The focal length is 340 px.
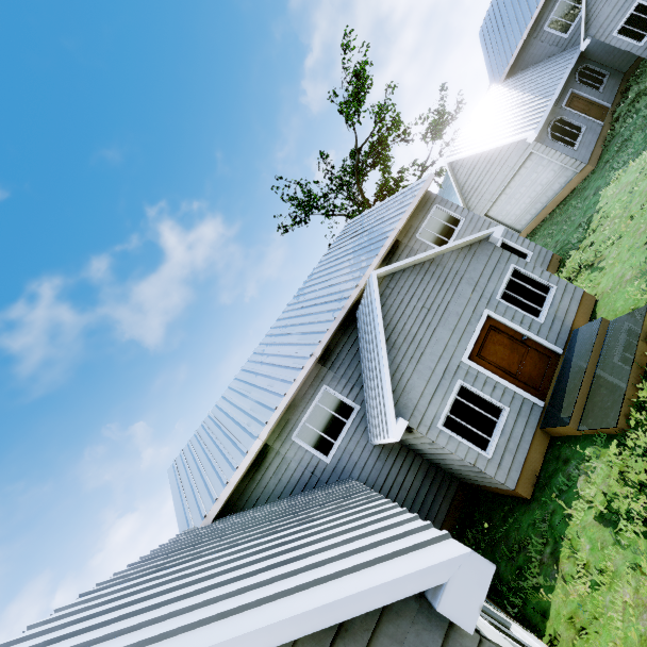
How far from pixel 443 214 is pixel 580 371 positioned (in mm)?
8542

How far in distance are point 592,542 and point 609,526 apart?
0.41m

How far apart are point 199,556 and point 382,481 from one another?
637 centimetres

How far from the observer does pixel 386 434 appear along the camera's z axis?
817 centimetres

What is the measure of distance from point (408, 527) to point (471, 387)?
5.50 meters

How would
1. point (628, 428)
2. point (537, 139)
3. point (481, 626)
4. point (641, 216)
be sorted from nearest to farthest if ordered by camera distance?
1. point (481, 626)
2. point (628, 428)
3. point (641, 216)
4. point (537, 139)

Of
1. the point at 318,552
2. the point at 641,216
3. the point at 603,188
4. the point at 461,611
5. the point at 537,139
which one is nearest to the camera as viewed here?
the point at 461,611

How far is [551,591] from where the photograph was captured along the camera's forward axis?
5.97 metres

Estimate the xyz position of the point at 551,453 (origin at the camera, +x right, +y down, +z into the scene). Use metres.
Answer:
(5.35, 3.04, 7.90)

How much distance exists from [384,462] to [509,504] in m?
3.49

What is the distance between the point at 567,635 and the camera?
17.4ft

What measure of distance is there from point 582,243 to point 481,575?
14087mm

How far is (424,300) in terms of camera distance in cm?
932

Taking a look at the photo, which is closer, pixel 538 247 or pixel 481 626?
pixel 481 626

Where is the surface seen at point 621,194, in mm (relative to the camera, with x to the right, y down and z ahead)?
(10552, -4576, 11724)

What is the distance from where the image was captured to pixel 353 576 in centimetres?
289

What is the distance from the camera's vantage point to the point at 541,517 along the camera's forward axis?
22.9 feet

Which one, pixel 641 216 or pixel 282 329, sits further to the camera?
pixel 282 329

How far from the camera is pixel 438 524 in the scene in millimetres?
10072

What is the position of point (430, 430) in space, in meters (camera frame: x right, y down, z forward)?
(2.56, 2.54, 8.10)

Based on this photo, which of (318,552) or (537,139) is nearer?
(318,552)

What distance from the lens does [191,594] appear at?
11.9 feet

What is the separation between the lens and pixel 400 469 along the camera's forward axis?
1056 cm
